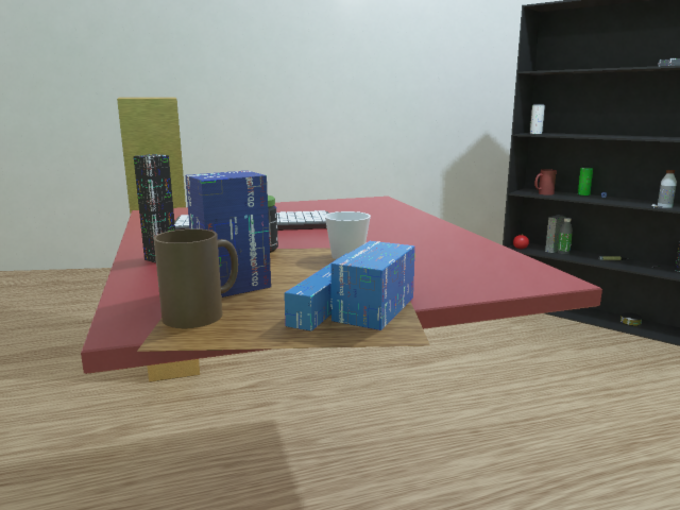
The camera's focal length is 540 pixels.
In this image, the depth of the cup at pixel [346, 232] is roughly 0.931 metres.
In this image, the depth of the mug at pixel [191, 276] is roughly 0.657 metres.
In this image, the depth of the box at pixel [234, 222] is roughly 0.762 metres.
